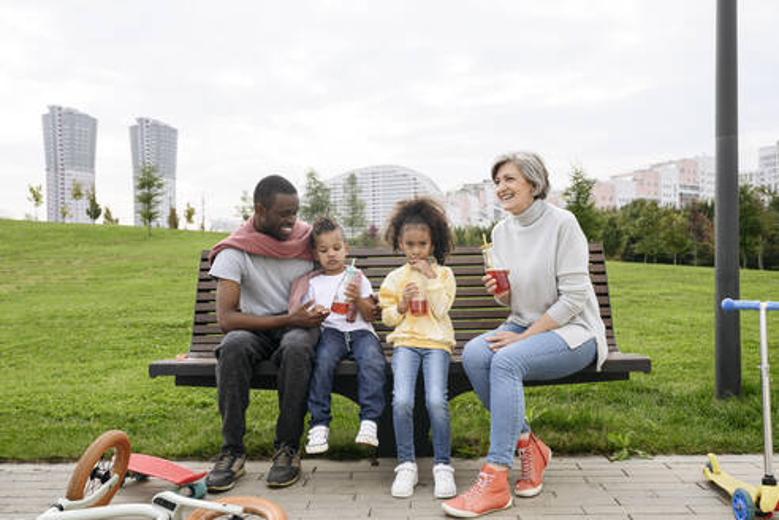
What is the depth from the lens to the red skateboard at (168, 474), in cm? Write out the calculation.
Edge pixels: (127, 468), (206, 485)
Real size parallel to the image plane ~ 36.9 cm
Size in pixels = sqrt((206 - 127)**2 + (485 - 468)**2) = 81 px
Focal length ~ 640 px
Depth = focal length * real size / size in pixels = 640 * 36.9 / 81 = 291.6 cm
